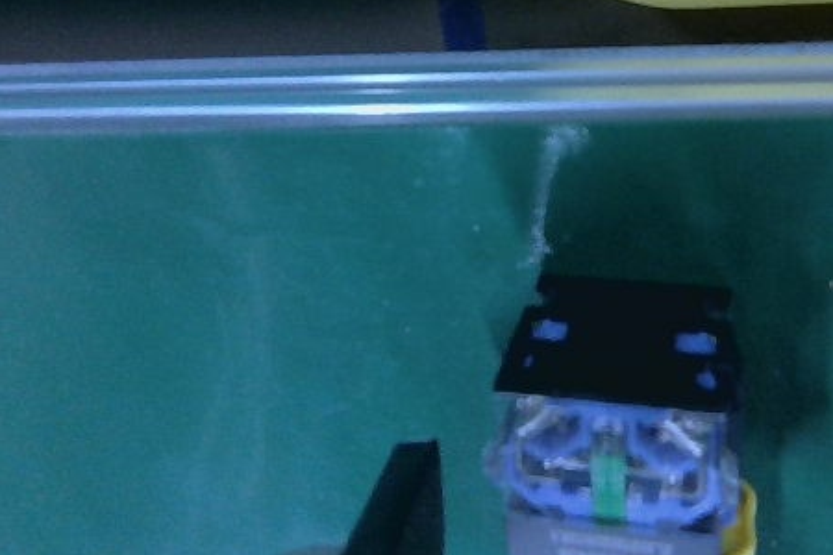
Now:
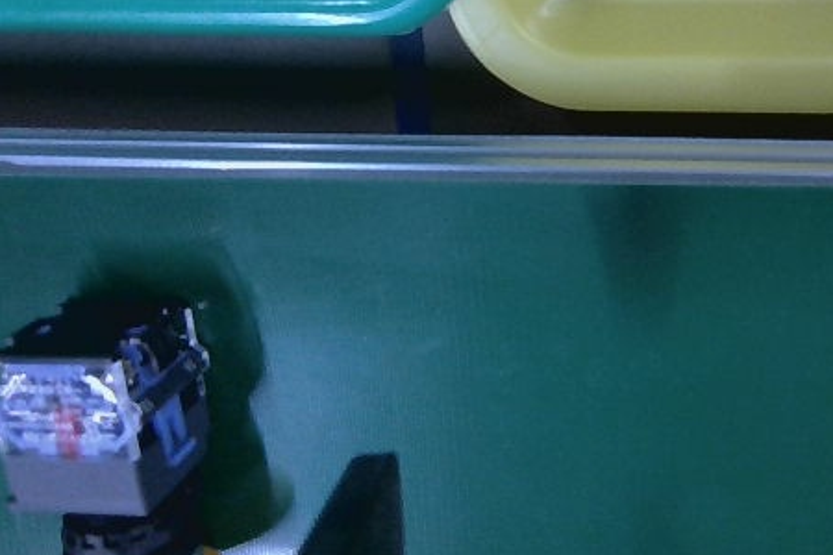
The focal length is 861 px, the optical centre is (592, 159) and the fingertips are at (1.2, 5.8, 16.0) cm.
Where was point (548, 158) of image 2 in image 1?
[626, 84]
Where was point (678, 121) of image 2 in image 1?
[812, 16]
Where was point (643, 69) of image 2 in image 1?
out of view
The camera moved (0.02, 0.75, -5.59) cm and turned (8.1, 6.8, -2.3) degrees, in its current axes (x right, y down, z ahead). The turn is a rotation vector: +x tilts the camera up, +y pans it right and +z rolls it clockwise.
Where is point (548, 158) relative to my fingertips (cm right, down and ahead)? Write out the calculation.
In image 1: (626, 84)
Lens distortion: small
Without the rotation = (626, 84) rotated by (-8.1, -6.8, 2.3) degrees = (524, 205)
Parallax in y = 205 − 158 = 47 px
Pixels from centre = 205 − 159 = 46 px
Depth = (focal length × move down − pixels from centre × move ahead) / parallax = (861 × 0.75 − 46 × (-5.59)) / 47 = (645.75 − (-257.14)) / 47 = 902.89 / 47 = 19.2 cm
Right of the camera = (x − centre x) × depth / focal length = (548 − 592) × 19.2 / 861 = -1.0 cm
Down from the camera = (y − centre y) × depth / focal length = (158 − 159) × 19.2 / 861 = 0.0 cm
From the fingertips = (right, down, depth) − fingertips = (-1.0, 0.0, 19.2) − (1.2, 5.8, 16.0) = (-2.2, -5.8, 3.2) cm
Between the fingers? no
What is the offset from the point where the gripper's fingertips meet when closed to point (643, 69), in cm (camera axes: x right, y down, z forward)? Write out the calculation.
In image 1: out of view, so can't triangulate
Depth by eye ≈ 21.0 cm
Right of the camera = (x − centre x) × depth / focal length = (643 − 592) × 21.0 / 861 = 1.2 cm
Down from the camera = (y − centre y) × depth / focal length = (69 − 159) × 21.0 / 861 = -2.2 cm
From the fingertips = (right, down, depth) − fingertips = (1.2, -2.2, 21.0) − (1.2, 5.8, 16.0) = (0.0, -8.0, 5.0) cm
Between the fingers? no
